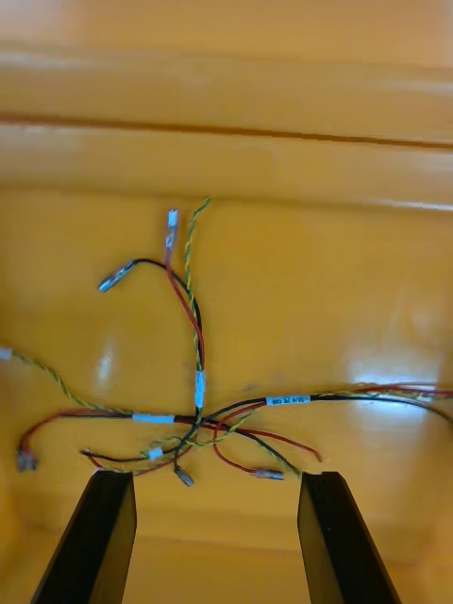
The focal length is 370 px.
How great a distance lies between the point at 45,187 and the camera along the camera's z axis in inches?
6.29

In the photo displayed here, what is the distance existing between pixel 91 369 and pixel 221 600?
0.184 m

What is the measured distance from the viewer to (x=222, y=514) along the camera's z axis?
0.255 m

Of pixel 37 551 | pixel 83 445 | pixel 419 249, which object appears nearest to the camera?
pixel 419 249

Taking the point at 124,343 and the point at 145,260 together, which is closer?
the point at 145,260

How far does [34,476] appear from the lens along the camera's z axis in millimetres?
250

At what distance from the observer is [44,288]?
18.2 cm

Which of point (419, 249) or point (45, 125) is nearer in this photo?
point (45, 125)

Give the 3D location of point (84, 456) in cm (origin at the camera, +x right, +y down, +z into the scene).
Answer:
(-8.6, 9.9, 23.6)

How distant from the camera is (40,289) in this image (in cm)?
18.3

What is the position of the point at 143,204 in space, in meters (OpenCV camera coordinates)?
(-0.032, -0.042, 0.160)

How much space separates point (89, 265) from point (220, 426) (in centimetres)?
11.5

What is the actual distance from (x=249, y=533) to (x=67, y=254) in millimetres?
228

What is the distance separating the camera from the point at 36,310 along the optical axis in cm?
18.8

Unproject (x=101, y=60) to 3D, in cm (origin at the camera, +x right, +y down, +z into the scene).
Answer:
(-2.6, -5.4, 8.2)

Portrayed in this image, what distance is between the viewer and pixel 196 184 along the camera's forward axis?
9.2cm

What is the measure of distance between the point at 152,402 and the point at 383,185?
167 mm

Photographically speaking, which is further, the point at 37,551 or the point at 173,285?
the point at 37,551

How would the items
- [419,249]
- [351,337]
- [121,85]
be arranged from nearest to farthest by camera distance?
[121,85]
[419,249]
[351,337]

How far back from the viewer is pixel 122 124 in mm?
87

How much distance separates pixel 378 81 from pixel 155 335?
0.144 meters

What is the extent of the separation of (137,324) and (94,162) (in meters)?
0.107

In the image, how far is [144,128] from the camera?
0.087m
